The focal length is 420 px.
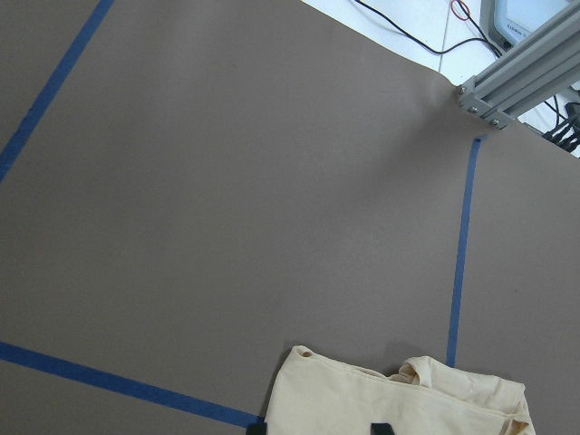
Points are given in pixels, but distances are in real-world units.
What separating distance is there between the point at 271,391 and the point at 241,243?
11.6 cm

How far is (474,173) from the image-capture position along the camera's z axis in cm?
46.7

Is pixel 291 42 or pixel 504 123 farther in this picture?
pixel 504 123

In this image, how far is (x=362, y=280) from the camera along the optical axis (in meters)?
0.375

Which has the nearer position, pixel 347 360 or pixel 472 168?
pixel 347 360

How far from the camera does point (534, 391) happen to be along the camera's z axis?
0.409 meters

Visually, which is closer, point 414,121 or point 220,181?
point 220,181

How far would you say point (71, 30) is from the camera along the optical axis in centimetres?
34.5

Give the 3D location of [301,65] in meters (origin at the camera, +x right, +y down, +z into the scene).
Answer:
(0.011, -0.155, 0.422)

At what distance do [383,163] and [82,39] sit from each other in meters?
0.291

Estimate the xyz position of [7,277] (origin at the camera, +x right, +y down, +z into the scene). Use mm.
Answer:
(-188, 38, 279)

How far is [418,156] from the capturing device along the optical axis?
44.4 cm

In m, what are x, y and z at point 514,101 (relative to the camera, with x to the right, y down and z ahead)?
(0.243, -0.129, 0.457)

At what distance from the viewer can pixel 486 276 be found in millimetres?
430

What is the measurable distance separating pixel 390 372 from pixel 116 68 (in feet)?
1.129

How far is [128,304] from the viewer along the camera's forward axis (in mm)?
301

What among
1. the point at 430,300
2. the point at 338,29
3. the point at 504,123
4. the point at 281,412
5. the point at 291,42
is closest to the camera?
the point at 281,412

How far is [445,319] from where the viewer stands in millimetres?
396

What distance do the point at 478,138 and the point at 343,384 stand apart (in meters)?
0.322

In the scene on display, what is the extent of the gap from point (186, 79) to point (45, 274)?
0.196 meters

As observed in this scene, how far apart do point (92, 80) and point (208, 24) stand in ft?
0.402

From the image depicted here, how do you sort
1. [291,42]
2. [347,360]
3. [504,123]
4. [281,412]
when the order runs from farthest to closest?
[504,123]
[291,42]
[347,360]
[281,412]

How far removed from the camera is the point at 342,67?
0.441 m
